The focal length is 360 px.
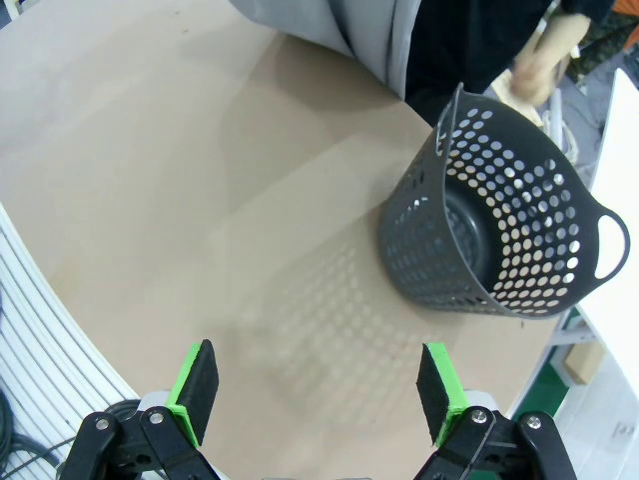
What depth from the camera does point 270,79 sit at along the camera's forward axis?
521mm

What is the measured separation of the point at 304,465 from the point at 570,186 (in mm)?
493

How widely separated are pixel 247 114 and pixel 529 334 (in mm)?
576

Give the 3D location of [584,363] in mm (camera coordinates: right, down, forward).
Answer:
(1175, 508, 1236)

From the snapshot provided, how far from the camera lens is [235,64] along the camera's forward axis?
51.3cm

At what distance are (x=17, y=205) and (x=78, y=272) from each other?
153 millimetres

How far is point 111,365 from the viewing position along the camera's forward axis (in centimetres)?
37.7

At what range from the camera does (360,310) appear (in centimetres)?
47.0

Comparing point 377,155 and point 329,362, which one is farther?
point 377,155

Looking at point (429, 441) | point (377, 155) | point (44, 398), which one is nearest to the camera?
point (44, 398)

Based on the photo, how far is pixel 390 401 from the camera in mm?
451

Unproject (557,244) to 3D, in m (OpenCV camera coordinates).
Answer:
(0.318, -0.005, 0.409)

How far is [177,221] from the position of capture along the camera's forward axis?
17.27 inches

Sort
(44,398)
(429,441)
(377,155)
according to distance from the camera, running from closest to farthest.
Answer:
(44,398) < (429,441) < (377,155)

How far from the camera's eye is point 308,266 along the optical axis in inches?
18.36

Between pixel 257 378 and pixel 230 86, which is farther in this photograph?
pixel 230 86

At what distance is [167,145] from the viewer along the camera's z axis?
0.458 meters

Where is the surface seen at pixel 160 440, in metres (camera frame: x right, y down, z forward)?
(-0.041, 0.050, 0.078)

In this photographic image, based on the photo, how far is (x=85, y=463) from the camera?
6.4cm

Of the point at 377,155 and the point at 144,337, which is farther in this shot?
the point at 377,155

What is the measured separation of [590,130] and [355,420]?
3081 millimetres

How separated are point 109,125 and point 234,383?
1.310 feet

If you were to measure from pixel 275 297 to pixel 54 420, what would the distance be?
0.347m
